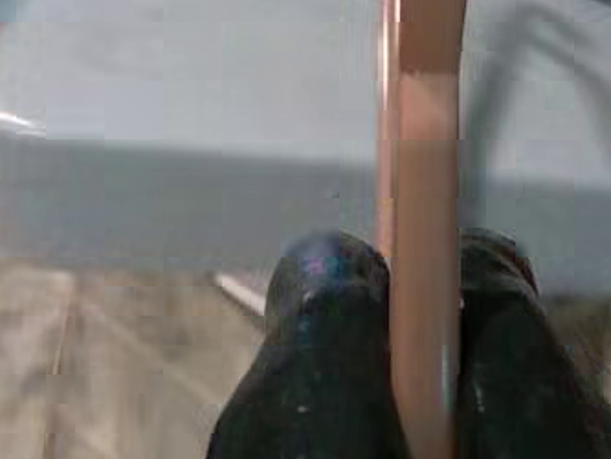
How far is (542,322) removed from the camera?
0.07 m

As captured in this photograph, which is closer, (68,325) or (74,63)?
(74,63)

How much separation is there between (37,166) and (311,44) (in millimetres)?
81

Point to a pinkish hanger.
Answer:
(426,63)

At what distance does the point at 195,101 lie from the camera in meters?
0.17

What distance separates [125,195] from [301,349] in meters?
0.10

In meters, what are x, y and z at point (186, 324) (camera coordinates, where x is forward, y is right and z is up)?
(1.118, -0.175, -0.140)

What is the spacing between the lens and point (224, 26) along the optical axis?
0.660 feet

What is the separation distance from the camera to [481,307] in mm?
71

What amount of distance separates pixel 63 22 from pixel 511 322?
15.5cm

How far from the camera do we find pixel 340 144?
0.543 feet

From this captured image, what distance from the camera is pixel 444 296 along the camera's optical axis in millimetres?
66

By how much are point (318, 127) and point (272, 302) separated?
0.09 metres

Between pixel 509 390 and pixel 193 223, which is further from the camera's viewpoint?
pixel 193 223

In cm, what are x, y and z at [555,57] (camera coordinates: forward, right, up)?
(23.8, 8.1, 5.6)

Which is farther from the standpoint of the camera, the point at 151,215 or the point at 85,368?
the point at 85,368

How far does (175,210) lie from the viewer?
0.16m

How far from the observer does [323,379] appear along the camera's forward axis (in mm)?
62
